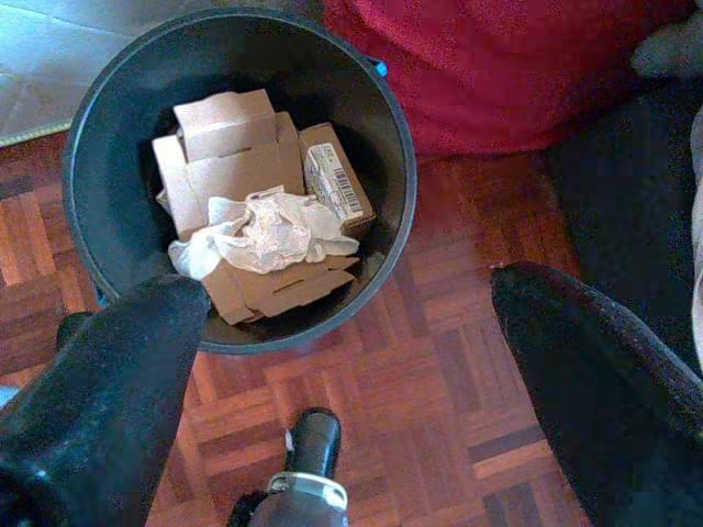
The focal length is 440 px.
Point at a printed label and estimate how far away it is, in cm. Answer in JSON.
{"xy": [325, 176], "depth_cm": 46.9}
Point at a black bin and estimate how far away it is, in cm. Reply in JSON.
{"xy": [203, 54], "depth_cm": 42.2}
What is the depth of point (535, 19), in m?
0.368
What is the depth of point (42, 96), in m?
0.595
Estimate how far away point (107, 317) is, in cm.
7.3
